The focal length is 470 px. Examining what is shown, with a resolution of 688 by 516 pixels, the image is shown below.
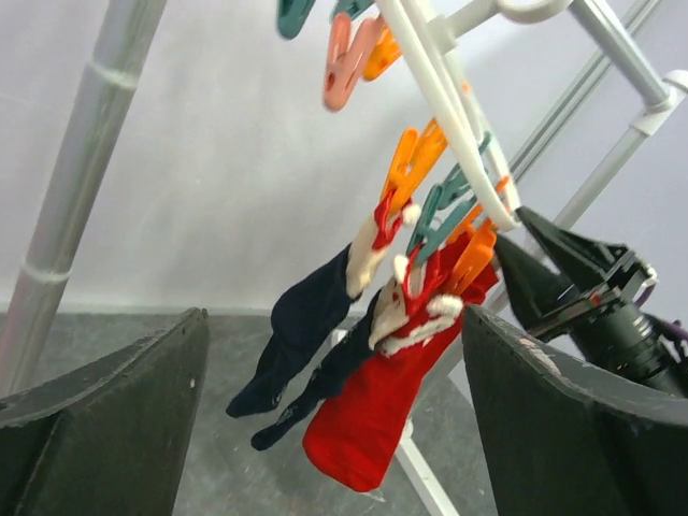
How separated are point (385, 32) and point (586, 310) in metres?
0.242

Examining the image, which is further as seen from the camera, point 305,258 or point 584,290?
point 305,258

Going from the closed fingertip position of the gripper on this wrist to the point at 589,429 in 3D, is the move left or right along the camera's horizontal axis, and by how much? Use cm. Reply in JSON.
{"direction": "right", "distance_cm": 4.2}

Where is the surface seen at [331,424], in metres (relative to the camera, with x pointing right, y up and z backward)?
(-0.011, -0.150, -0.419)

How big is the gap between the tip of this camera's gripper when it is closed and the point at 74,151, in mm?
154

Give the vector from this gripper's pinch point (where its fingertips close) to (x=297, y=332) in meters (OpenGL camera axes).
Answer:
(-0.033, -0.038, -0.207)

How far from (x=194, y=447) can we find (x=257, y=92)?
40.8cm

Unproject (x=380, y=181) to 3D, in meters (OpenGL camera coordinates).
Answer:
(0.058, 0.124, -0.754)

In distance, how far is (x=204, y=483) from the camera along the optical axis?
48.0 cm

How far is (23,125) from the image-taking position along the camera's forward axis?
433mm

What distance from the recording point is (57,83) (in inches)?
16.83

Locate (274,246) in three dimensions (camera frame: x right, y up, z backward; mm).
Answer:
(-107, 17, -719)

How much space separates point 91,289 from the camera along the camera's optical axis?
0.585 metres

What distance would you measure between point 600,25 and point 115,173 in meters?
0.481

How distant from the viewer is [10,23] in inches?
15.01

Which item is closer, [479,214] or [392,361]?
[479,214]

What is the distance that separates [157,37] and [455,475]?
697mm

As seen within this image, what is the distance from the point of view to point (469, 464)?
0.743 meters

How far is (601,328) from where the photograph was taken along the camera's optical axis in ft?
1.159

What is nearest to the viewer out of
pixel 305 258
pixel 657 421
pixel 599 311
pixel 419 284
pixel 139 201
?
pixel 657 421

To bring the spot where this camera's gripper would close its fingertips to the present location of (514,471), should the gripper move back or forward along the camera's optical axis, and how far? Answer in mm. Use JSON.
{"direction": "back", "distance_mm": 45}

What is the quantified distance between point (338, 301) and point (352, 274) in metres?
0.028

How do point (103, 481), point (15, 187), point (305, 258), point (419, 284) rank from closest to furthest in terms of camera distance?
1. point (103, 481)
2. point (419, 284)
3. point (15, 187)
4. point (305, 258)

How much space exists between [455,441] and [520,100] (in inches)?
23.32

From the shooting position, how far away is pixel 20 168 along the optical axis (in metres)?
0.456

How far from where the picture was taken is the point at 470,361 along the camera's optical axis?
0.139 meters

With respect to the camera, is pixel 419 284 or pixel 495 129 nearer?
pixel 419 284
